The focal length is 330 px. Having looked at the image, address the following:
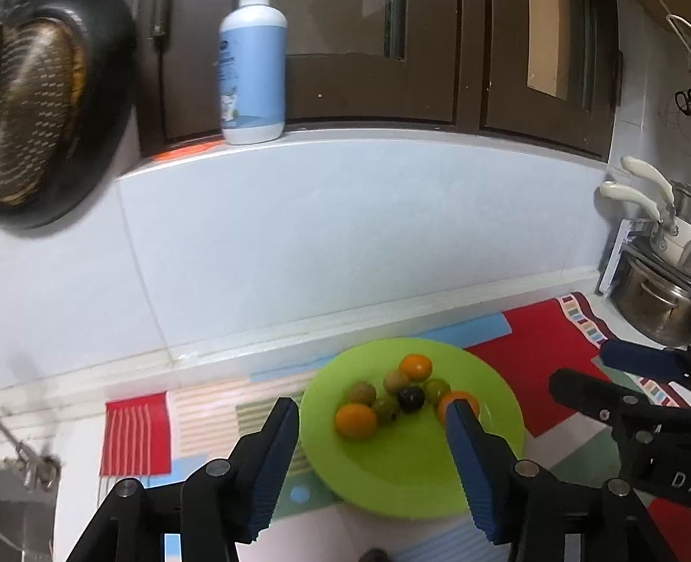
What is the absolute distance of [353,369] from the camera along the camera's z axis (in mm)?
343

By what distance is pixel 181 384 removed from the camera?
31.9 cm

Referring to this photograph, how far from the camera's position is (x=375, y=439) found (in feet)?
0.907

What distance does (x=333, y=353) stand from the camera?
1.203ft

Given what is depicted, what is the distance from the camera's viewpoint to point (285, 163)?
0.272 metres

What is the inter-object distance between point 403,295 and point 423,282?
2.8cm

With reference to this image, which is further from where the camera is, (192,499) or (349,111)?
(349,111)

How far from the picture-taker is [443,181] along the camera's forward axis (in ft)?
1.073

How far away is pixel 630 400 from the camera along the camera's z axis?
3.31 inches

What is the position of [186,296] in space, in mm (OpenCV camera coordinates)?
(-157, 11, 297)

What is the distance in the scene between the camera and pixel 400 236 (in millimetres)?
344

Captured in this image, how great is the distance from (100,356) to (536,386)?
0.506 metres

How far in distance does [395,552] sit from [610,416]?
7.59 inches

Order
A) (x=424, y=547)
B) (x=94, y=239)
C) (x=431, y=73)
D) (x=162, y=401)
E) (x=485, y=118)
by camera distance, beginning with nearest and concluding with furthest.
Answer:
(x=424, y=547) → (x=94, y=239) → (x=162, y=401) → (x=431, y=73) → (x=485, y=118)

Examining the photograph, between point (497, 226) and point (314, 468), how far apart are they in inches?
13.48

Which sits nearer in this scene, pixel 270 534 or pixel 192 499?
pixel 192 499

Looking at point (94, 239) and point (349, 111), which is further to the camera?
point (349, 111)

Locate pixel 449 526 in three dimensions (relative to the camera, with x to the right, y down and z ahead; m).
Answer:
(0.081, 0.194, 0.199)

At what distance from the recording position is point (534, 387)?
0.325 meters

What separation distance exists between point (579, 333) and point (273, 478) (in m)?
0.497

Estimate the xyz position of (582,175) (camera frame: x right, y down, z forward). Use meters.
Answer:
(0.346, -0.171, 0.382)

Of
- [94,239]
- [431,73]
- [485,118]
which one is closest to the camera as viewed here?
[94,239]

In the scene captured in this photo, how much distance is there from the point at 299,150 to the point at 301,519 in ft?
1.014
